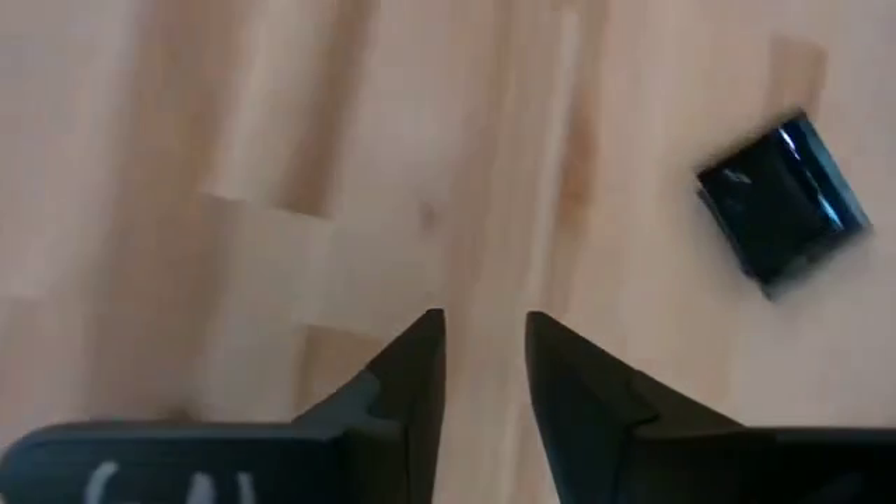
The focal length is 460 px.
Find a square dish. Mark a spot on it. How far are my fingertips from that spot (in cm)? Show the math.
Where the fingertips would meet: at (493, 334), depth ≈ 11.0 cm
Square dish: at (781, 199), depth ≈ 19.8 cm
Ahead = object depth - fingertip depth = 19.8 - 11.0 = 8.8 cm
Right of the fingertips ≈ 13.6 cm
Down from the fingertips ≈ -4.4 cm
Total distance = sqrt(ahead^2 + right^2 + down^2) = sqrt(8.8^2 + 13.6^2 + (-4.4)^2) = 16.8 cm
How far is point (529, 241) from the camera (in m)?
0.188
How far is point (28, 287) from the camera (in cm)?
15.5
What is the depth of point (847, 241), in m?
0.200
